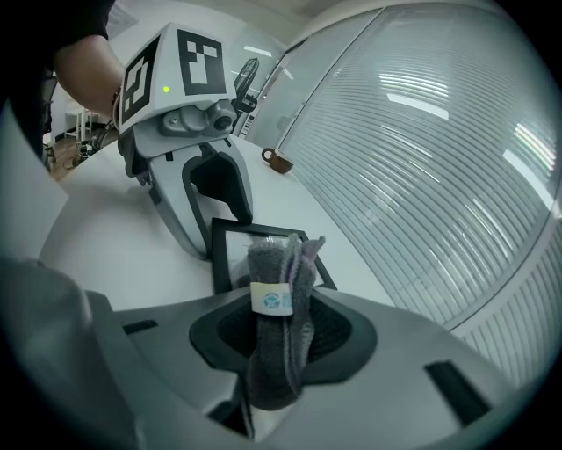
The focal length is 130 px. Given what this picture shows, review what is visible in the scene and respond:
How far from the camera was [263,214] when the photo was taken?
23.4 centimetres

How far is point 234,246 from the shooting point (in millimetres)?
137

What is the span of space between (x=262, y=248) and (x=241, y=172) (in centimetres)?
10.5

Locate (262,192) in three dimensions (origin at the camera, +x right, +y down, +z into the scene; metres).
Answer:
(-0.052, -0.066, 0.298)

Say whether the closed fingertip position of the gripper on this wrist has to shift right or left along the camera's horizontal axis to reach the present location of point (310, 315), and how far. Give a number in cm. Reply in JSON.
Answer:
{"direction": "right", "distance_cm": 2.3}

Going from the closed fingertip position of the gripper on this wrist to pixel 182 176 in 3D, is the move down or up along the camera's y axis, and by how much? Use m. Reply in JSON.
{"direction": "up", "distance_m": 0.088}

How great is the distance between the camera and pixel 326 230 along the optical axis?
0.33m

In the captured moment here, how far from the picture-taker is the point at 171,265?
95mm

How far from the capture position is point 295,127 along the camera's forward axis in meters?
0.70

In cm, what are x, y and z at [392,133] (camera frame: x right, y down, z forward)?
(33.7, -27.6, 30.2)

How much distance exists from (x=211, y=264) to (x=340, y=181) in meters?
0.47

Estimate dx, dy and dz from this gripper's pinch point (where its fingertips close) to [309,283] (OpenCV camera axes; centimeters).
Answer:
(2.3, -1.1, -2.2)

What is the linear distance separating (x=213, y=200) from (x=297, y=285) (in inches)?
6.84

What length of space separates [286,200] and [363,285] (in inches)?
10.45

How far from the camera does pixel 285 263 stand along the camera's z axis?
0.276ft

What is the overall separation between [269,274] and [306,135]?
73.5 cm

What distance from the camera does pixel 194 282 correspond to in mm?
98

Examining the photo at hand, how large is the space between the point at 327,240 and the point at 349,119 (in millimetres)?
505

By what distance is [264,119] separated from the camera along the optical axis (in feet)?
3.64

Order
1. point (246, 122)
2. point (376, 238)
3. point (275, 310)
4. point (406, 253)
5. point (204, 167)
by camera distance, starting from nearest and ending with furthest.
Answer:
point (275, 310), point (204, 167), point (406, 253), point (376, 238), point (246, 122)

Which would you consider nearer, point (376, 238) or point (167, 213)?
point (167, 213)

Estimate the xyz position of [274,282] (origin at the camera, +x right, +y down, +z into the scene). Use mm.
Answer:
(-7, 39, 79)

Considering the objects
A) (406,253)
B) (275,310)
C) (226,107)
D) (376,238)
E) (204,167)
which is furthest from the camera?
(376,238)

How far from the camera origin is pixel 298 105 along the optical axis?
0.69 m

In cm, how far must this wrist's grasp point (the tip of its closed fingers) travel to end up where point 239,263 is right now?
4.5

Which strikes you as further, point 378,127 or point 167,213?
point 378,127
